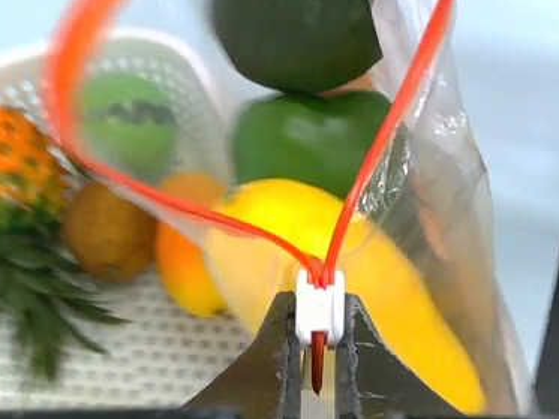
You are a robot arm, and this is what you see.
sensor-to-dark green fruit @ [295, 11] distance:
22.1 centimetres
measured depth of the green round fruit @ [131, 117]:
40.8 centimetres
farther item, the brown fruit @ [111, 234] vs the white zipper slider @ [319, 303]:
The brown fruit
the spot at [543, 410] depth value:
36.0 centimetres
farthest of the spot at [180, 141] and the spot at [532, 17]:
The spot at [532, 17]
the spot at [505, 169] distance to camera:
45.9 centimetres
closer one (the spot at [510, 32], the spot at [218, 313]):
The spot at [218, 313]
